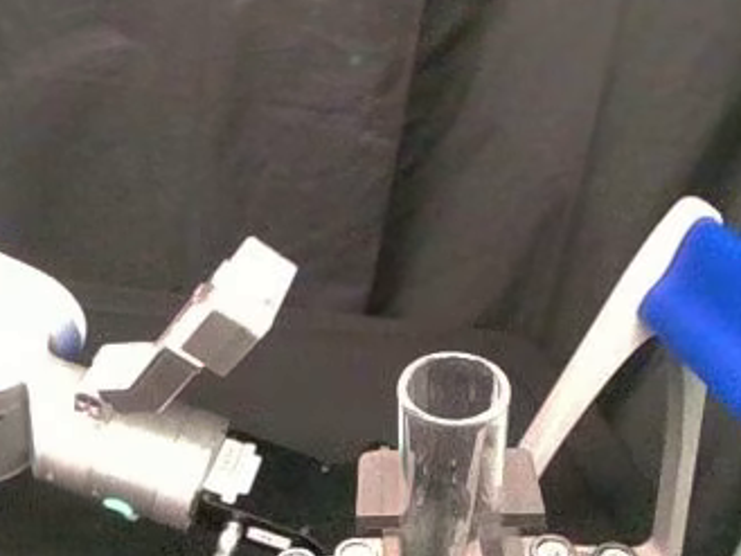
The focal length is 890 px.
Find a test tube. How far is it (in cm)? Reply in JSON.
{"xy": [453, 395], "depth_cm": 15.9}
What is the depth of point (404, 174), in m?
0.884
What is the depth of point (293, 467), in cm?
45.2
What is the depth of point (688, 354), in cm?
48.0
